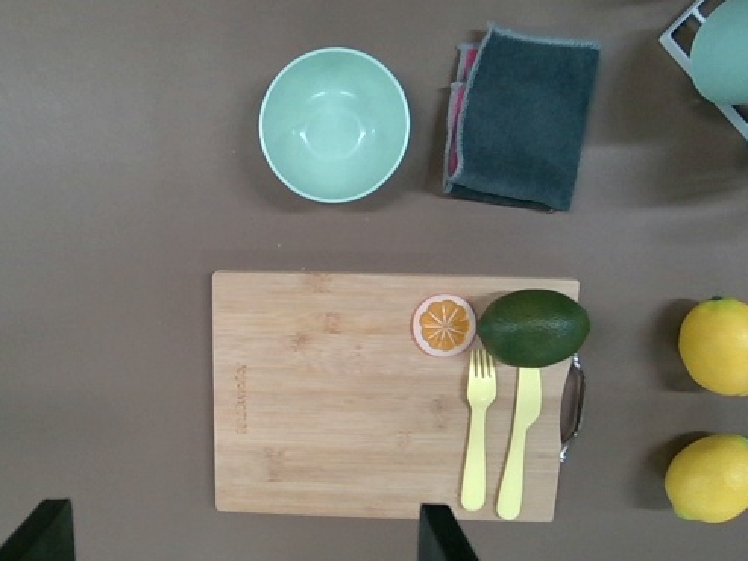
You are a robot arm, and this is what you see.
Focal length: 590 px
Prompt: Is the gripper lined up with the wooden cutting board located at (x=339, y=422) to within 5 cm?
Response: no

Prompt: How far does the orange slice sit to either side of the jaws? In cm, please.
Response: 15.4 to the right

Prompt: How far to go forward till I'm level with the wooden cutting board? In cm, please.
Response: 38.9

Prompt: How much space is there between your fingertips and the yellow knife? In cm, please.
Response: 44.4

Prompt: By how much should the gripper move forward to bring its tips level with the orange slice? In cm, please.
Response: 37.1

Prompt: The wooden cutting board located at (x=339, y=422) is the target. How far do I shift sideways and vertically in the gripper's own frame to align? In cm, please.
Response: 6.1 to the right, 9.9 down

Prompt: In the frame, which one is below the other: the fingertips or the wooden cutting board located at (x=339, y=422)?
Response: the fingertips

